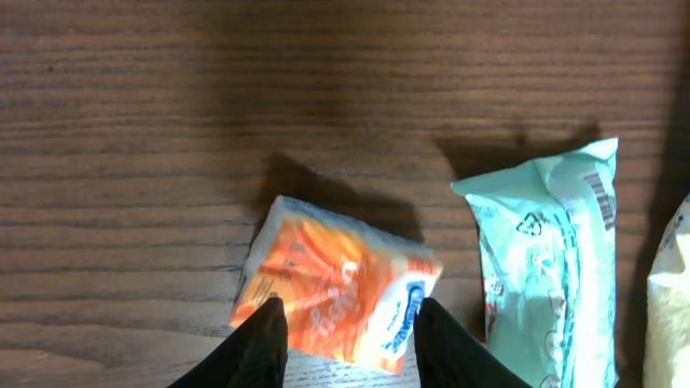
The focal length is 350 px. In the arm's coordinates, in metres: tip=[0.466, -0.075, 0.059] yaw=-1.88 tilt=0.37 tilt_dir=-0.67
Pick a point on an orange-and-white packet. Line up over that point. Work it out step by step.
Orange-and-white packet: at (350, 275)
Where the gripper would land: (332, 275)
Gap right in the picture ≈ 0.006 m
Gap up in the picture ≈ 0.000 m
Picture right, in the arm's axes = (cos(yaw), sin(yaw)) = (cos(-1.88), sin(-1.88)) = (-0.304, -0.953)
Picture up, in the arm's axes = (-sin(yaw), cos(yaw)) = (0.953, -0.304)
Move = gap right × picture right + gap up × picture up = 0.006 × (-0.304, -0.953) + 0.000 × (0.953, -0.304) = (-0.002, -0.006) m
New position = tip + move = (0.466, -0.075) + (-0.002, -0.006) = (0.464, -0.081) m
Length of the move = √((-0.002)² + (-0.006)²) = 0.006 m
Already lined up (within 0.02 m)? 0.006 < 0.02, so yes
